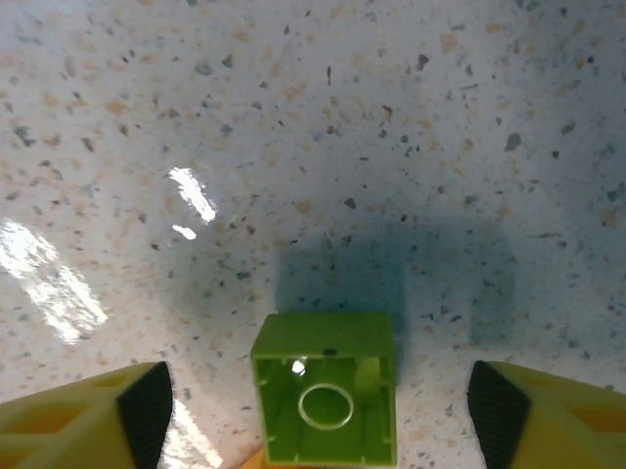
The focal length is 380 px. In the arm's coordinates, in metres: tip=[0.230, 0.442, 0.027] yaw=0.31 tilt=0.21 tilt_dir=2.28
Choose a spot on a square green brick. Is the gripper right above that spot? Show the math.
Square green brick: at (323, 366)
Spot straight below the gripper: (320, 380)
Offset right in the image ≈ 0.001 m
Offset up in the image ≈ 0.005 m
Image right, in the arm's axes = (cos(yaw), sin(yaw)) = (cos(0.31), sin(0.31)) = (0.952, 0.305)
Image up, in the arm's axes = (-sin(yaw), cos(yaw)) = (-0.305, 0.952)
Move = offset right * image right + offset up * image up = 0.001 * (0.952, 0.305) + 0.005 * (-0.305, 0.952) = (-0.001, 0.005) m
New position = tip + move = (0.230, 0.442) + (-0.001, 0.005) = (0.229, 0.447) m
Length of the move = sqrt((-0.001)^2 + 0.005^2) = 0.005 m
Lined up (within 0.02 m)? 0.005 < 0.02, so yes
